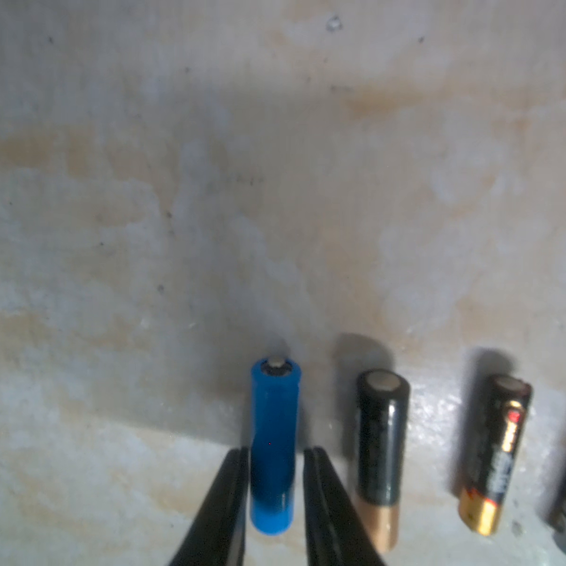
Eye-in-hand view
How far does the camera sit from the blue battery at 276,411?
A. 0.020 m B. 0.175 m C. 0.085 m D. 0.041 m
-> C. 0.085 m
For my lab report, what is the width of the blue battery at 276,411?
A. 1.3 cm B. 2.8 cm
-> A. 1.3 cm
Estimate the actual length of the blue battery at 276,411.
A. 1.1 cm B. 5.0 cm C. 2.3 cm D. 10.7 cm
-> B. 5.0 cm
